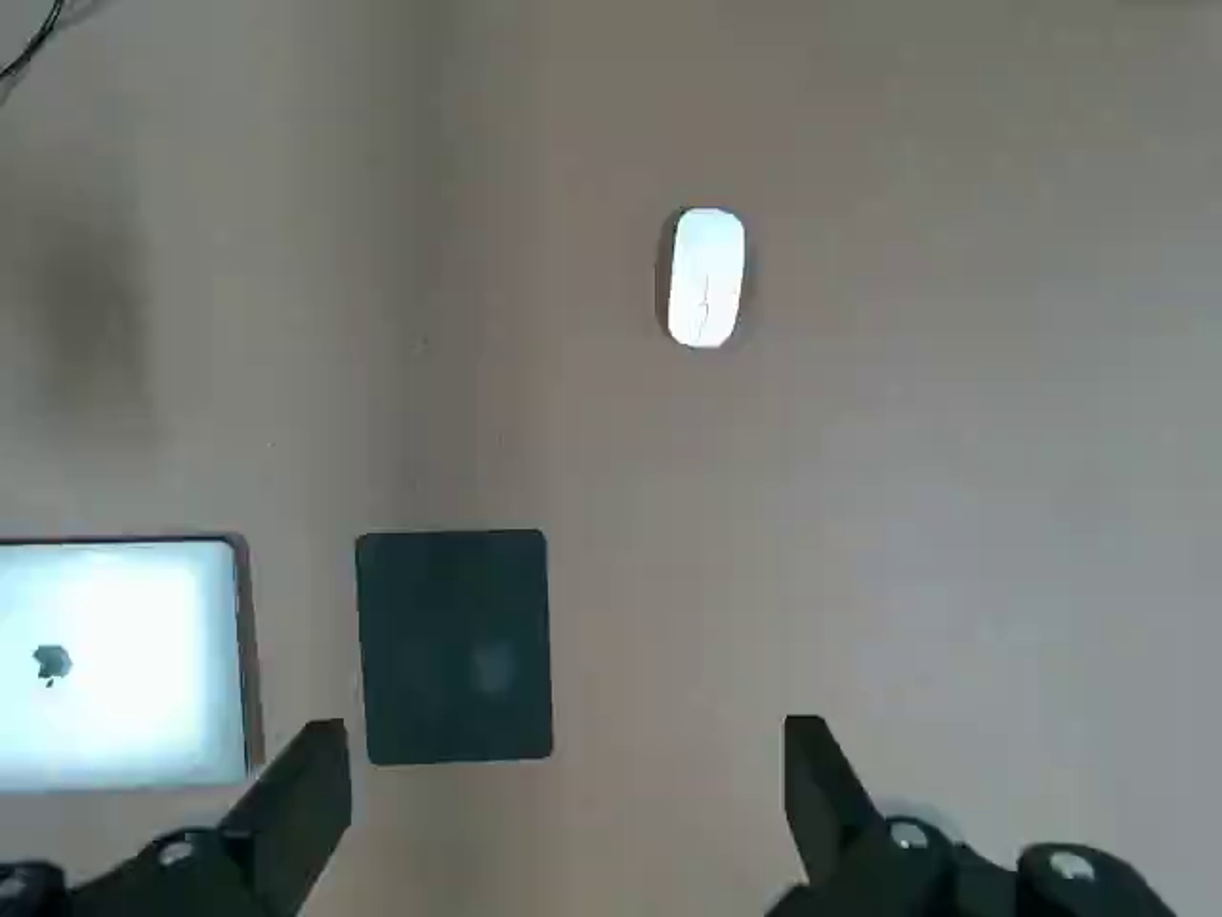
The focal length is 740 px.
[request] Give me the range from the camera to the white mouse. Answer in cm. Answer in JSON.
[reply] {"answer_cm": 60.1}
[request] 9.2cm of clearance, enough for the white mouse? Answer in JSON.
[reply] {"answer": true}
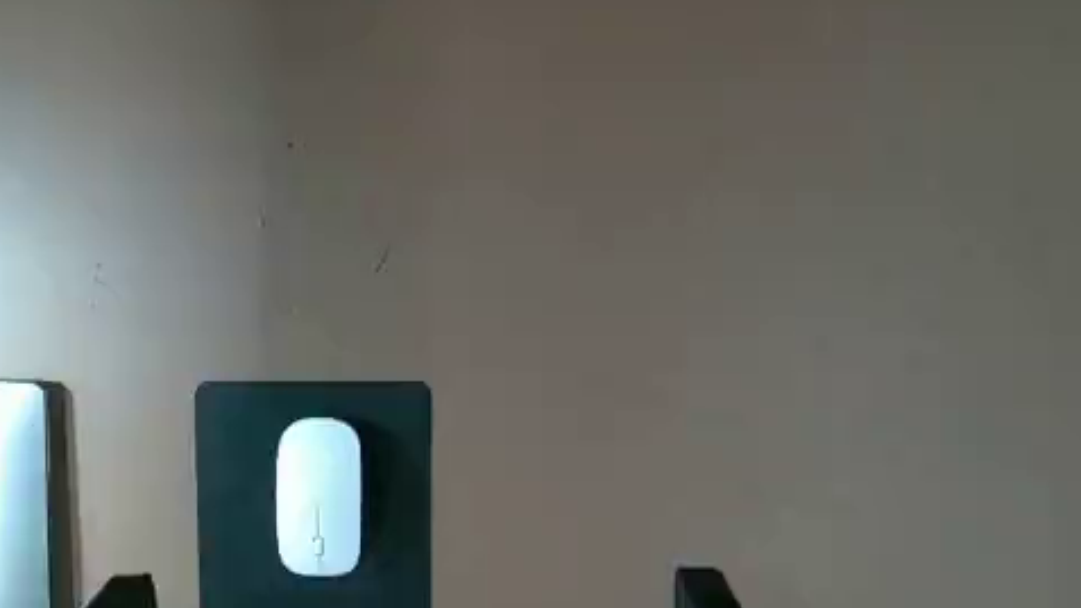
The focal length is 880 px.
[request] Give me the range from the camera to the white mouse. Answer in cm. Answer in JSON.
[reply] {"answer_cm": 58.1}
